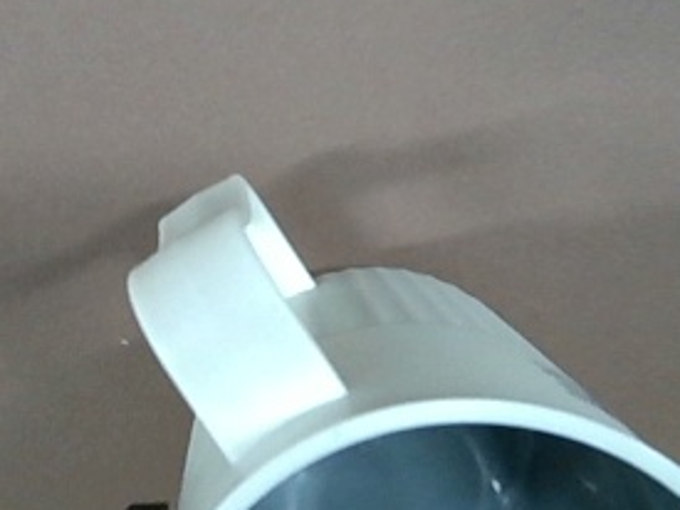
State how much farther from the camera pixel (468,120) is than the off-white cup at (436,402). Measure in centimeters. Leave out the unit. 9.2
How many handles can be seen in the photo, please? There is one handle visible.
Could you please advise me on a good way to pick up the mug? Grasp it by its handle and keep it level in case there is anything inside.
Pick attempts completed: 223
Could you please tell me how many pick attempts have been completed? So far, 223 pick attempts have been completed.
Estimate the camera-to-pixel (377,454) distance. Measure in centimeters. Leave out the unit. 21.1
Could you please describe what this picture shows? A pale, off-white mug with a chunky handle and a shiny, dark-looking interior sits on a plain brownish surface with soft shadows across it.
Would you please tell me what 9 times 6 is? It is 54.
